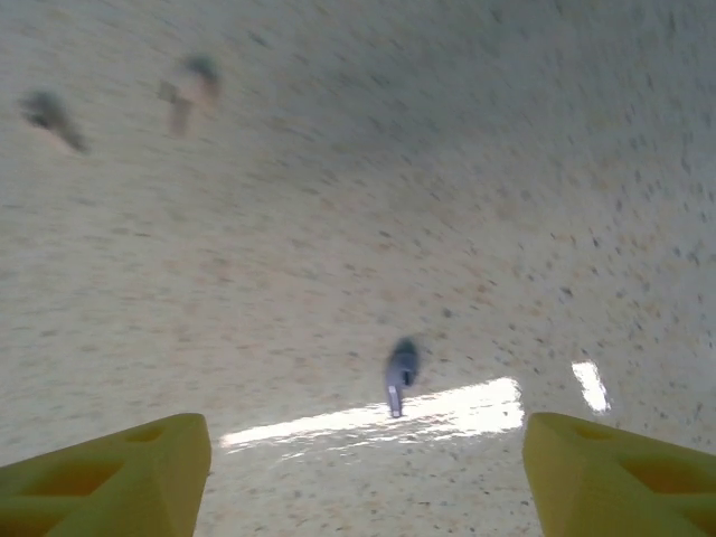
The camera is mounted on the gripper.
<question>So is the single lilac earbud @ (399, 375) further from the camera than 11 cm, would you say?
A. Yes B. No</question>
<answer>A.</answer>
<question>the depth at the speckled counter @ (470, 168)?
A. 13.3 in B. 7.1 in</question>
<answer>B.</answer>
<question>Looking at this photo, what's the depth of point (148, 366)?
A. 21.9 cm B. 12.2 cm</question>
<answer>A.</answer>
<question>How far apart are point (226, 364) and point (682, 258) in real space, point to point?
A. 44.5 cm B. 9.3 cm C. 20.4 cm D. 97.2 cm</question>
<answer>C.</answer>
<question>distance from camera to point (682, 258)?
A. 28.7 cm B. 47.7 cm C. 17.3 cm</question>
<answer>C.</answer>
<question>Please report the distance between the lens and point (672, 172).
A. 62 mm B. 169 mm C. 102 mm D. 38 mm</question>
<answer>B.</answer>
